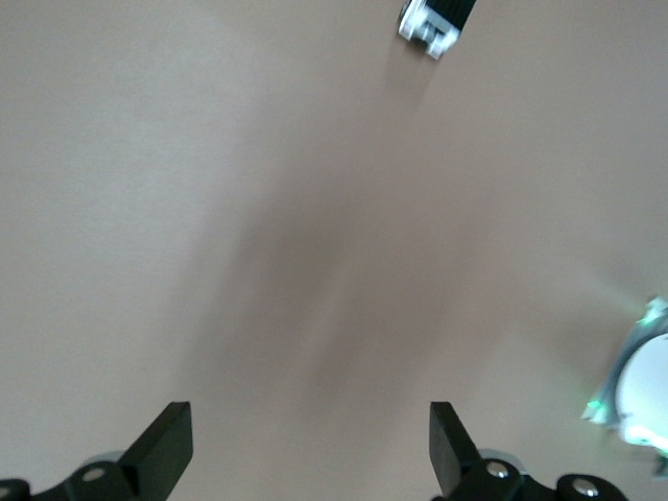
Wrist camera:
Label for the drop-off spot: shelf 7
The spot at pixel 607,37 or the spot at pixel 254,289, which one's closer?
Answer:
the spot at pixel 254,289
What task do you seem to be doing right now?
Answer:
I can't tell the exact task, but my gripper is open and empty above a surface with a couple of objects at the edges of view.
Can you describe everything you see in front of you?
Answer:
I see a plain, beige-grey surface with soft shadows across its middle. A silver and black object is cut off by the top edge, and a pale, rounded object with a bright greenish glow is partly visible at the right. The two dark fingers of my gripper reach in from the bottom corners.
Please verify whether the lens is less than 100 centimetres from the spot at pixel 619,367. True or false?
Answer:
true
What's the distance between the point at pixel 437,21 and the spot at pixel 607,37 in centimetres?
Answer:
24 centimetres
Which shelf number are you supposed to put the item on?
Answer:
It should go on shelf 7.
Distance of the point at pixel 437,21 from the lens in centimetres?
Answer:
37 centimetres
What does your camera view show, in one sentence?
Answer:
It shows a mostly bare, light-coloured surface with two partly visible objects at the top and right edges, and my black gripper fingers at the bottom.
